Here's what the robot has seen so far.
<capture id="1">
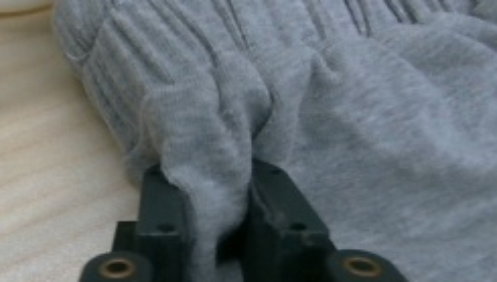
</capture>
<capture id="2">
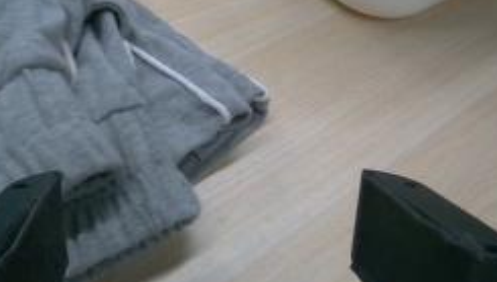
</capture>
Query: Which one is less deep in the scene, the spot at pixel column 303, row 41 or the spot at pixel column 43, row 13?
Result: spot at pixel column 43, row 13
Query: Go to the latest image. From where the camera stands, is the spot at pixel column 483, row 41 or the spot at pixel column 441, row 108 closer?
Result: spot at pixel column 441, row 108
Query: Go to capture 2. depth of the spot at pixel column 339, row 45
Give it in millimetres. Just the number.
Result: 234
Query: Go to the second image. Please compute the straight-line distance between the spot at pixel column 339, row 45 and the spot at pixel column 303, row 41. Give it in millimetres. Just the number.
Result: 18
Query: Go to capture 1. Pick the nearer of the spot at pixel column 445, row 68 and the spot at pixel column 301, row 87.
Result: spot at pixel column 301, row 87
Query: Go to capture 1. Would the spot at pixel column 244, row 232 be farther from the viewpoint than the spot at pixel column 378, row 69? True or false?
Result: False
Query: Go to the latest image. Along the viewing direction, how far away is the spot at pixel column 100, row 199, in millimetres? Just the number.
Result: 131
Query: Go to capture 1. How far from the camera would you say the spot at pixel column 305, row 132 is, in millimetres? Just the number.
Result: 105
